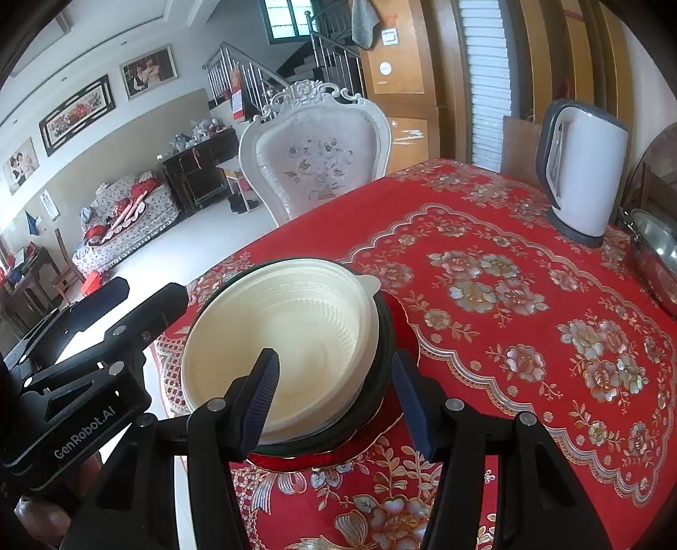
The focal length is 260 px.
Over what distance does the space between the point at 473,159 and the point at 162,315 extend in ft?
3.975

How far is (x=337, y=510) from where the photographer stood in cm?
14.9

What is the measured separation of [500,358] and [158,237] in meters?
3.438

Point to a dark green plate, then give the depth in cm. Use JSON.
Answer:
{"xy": [381, 372], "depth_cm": 17.3}

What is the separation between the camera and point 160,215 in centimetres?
254.0

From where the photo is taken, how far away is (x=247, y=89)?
2.061 m

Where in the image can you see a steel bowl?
(656, 254)

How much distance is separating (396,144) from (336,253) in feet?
3.245

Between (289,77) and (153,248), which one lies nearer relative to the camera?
(153,248)

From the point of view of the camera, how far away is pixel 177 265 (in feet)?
6.626

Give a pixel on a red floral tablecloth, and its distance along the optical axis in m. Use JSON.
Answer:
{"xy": [508, 339], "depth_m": 0.229}

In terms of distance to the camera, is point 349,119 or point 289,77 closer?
point 349,119

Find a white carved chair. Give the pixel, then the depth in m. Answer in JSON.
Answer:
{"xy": [317, 152], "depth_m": 0.743}

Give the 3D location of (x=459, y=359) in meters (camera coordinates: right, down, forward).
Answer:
(0.121, 0.071, 0.228)

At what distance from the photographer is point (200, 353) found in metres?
0.177

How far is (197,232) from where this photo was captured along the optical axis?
2.411 metres

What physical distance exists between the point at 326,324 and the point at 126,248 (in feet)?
11.153

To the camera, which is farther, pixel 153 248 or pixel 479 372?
pixel 153 248

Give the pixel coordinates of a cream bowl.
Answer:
[288,339]

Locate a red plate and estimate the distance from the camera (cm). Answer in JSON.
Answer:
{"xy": [372, 436], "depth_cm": 15.5}

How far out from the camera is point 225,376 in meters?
0.175

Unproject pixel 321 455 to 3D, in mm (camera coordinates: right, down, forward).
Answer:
(-9, 112, 147)

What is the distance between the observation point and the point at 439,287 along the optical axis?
30.2cm
